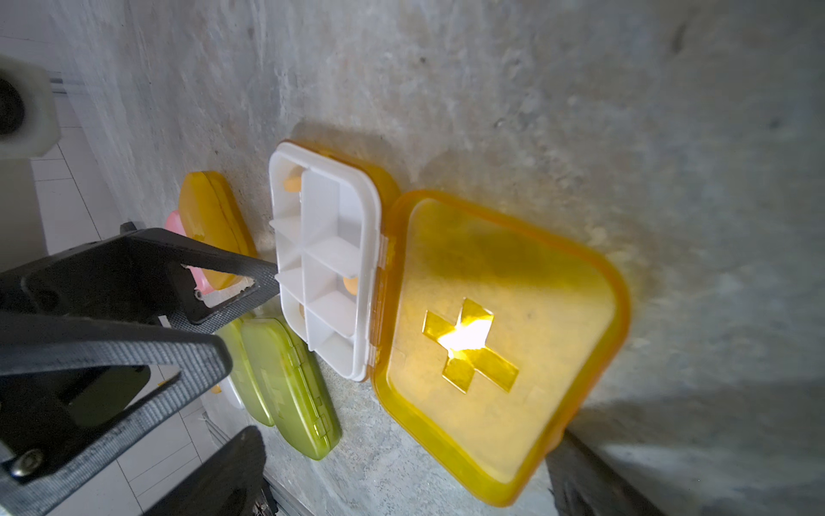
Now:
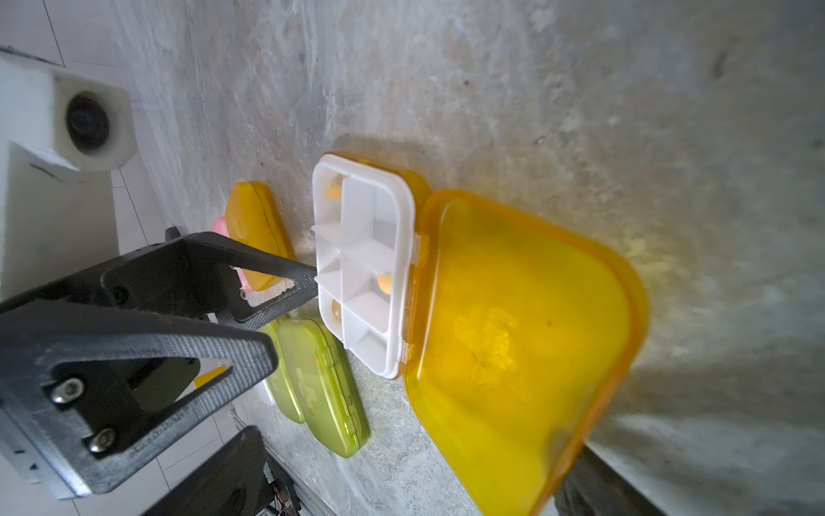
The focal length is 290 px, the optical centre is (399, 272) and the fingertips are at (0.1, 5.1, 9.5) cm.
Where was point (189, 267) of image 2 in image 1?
[133, 267]
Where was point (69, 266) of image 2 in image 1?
out of view
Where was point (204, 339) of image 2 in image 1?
[145, 344]
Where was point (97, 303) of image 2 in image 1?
[15, 309]
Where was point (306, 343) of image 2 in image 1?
[270, 343]
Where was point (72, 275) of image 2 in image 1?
out of view
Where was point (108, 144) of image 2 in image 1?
[24, 129]
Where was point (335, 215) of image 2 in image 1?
[295, 210]
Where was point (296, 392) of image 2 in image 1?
[263, 394]
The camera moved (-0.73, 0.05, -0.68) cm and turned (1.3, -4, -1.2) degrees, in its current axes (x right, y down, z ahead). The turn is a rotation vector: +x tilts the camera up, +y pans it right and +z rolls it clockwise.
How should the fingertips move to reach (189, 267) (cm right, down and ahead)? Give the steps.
Same point in image 1: (133, 267)
Lens distortion: small
Corrected for the turn = (133, 267) rotated by (-1.3, 4, 1.2) degrees = (168, 269)
Disparity in x = 168 - 189 = -21 px
Pixels from centre = 168 - 399 = -231 px
Depth = (focal length · move right - pixels from centre · move ahead) / disparity = (290 · (-0.73) - (-231) · (-0.68)) / (-21) = (-211.7 - 157.08) / (-21) = -368.78 / (-21) = 17.6 cm
Right of the camera = (x - centre x) · depth / focal length = (189 - 399) · 17.6 / 290 = -12.7 cm
Down from the camera = (y - centre y) · depth / focal length = (267 - 272) · 17.6 / 290 = -0.3 cm
From the fingertips = (right, down, depth) - fingertips = (-12.7, -0.3, 17.6) - (0.1, 5.1, 9.5) = (-12.8, -5.4, 8.1) cm
Between the fingers? no
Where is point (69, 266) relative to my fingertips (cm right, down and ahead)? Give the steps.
Same point in image 1: out of view, so can't triangulate
Estimated depth ≈ 13.6 cm
Right of the camera = (x - centre x) · depth / focal length = (69 - 399) · 13.6 / 290 = -15.5 cm
Down from the camera = (y - centre y) · depth / focal length = (266 - 272) · 13.6 / 290 = -0.3 cm
From the fingertips = (right, down, depth) - fingertips = (-15.5, -0.3, 13.6) - (0.1, 5.1, 9.5) = (-15.6, -5.4, 4.1) cm
Between the fingers? no
